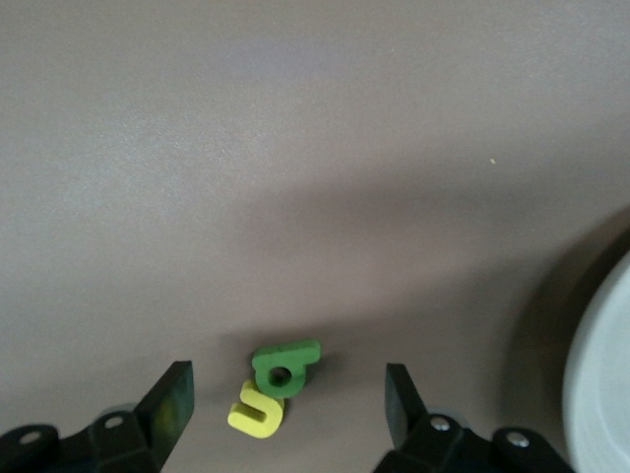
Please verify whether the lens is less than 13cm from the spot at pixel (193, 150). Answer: No.
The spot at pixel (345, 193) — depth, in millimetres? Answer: 174
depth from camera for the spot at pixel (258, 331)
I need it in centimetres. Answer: 18.5
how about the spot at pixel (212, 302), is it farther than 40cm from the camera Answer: No.
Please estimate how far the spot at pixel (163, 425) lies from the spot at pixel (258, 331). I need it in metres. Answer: 0.068
